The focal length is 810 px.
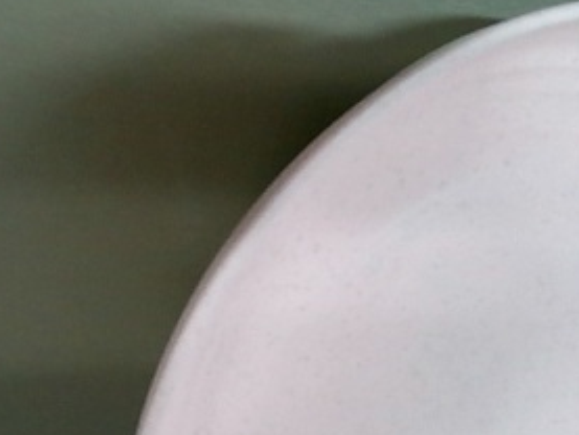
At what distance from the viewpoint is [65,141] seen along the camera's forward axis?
203 mm

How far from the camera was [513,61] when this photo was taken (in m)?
0.168

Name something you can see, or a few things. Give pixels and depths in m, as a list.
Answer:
- pink plate (531,387): 0.220 m

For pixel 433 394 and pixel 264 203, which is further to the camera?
pixel 433 394

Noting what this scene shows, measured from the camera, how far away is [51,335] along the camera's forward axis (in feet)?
0.702

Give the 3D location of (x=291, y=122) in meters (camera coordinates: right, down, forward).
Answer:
(0.000, -0.026, 0.224)

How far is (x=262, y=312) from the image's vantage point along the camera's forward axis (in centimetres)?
17.6

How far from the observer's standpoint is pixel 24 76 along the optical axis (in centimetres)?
19.6

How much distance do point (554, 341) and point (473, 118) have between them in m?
0.075

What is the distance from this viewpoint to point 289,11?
218 millimetres

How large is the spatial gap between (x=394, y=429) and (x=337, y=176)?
73 mm

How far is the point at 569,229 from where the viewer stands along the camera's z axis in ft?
0.669

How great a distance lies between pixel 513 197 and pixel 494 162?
0.013 metres

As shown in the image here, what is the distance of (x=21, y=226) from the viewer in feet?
0.670

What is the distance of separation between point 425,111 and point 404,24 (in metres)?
0.069

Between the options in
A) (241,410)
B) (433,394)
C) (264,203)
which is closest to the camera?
(264,203)

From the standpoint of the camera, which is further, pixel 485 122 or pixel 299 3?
pixel 299 3

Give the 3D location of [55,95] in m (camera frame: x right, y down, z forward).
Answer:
(-0.059, -0.031, 0.199)
